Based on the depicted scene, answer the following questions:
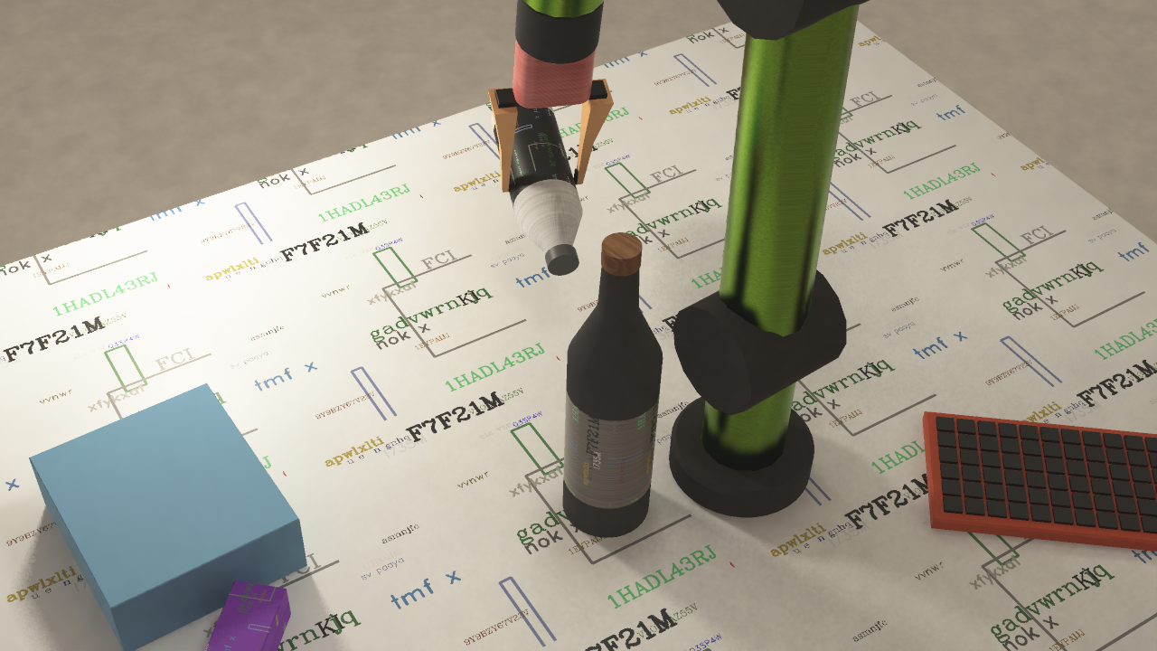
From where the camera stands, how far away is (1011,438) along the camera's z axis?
1349 mm

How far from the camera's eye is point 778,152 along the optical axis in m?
1.050

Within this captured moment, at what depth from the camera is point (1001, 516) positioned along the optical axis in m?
1.281

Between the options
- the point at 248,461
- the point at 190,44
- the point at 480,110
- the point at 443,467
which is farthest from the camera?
the point at 190,44

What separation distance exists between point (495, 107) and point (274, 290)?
32.8 cm

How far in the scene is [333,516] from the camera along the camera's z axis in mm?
1281

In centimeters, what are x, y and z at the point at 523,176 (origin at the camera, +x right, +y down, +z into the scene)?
(-5.2, -14.1, 140.0)

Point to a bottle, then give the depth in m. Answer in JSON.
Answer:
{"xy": [544, 188], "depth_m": 1.384}

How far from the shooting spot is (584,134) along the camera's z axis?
1371 mm

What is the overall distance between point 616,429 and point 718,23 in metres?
2.127

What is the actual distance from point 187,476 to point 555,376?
0.362 metres

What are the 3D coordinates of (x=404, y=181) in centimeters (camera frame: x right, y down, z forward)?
(-19.1, -15.8, 161.5)

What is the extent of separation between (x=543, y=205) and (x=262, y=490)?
0.373 m

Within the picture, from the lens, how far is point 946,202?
5.297ft

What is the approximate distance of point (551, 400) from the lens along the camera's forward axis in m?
1.386

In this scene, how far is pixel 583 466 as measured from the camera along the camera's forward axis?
1217mm

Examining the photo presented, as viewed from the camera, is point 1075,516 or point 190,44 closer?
point 1075,516

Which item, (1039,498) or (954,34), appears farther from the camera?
(954,34)
